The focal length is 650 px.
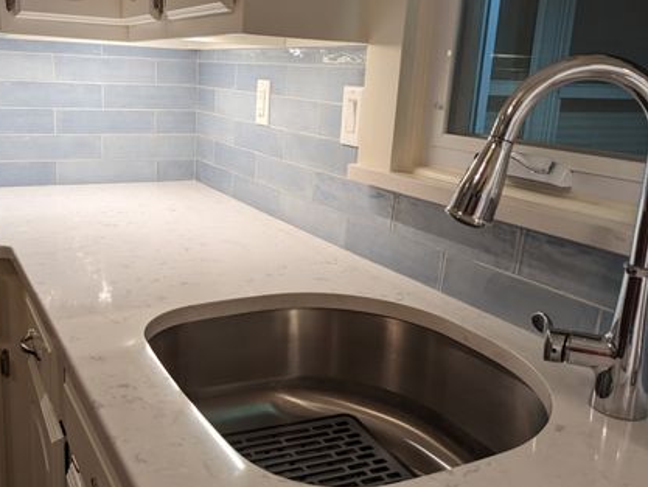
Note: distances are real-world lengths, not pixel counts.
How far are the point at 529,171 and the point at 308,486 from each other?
64 cm

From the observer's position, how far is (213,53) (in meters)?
1.94

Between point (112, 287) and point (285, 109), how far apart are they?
717 mm

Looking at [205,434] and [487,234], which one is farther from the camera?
[487,234]

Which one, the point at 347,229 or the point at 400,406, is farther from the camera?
the point at 347,229

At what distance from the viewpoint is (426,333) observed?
108 cm

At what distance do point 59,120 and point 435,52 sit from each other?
1.19 m

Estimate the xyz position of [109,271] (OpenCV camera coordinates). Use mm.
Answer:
(-389, 51, 1159)

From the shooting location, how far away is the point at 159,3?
4.38 ft

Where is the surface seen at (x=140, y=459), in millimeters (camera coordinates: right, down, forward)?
(-174, 205, 611)

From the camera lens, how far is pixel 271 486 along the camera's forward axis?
1.93 ft

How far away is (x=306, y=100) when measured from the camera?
4.98 ft

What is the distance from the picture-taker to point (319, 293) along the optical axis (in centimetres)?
113

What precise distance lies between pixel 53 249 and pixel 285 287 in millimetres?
500

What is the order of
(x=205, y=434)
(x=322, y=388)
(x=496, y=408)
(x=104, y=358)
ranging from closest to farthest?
(x=205, y=434)
(x=104, y=358)
(x=496, y=408)
(x=322, y=388)

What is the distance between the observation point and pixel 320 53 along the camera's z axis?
146cm

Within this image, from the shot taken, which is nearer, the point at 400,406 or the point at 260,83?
the point at 400,406

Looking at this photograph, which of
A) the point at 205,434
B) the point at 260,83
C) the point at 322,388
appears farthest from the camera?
the point at 260,83

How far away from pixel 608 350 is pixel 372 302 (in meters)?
0.44

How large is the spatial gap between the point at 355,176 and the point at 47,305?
2.01 ft

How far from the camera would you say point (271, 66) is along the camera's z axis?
65.0 inches

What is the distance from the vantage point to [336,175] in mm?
1436

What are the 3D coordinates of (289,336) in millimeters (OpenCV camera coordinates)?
(-60, 161, 1128)
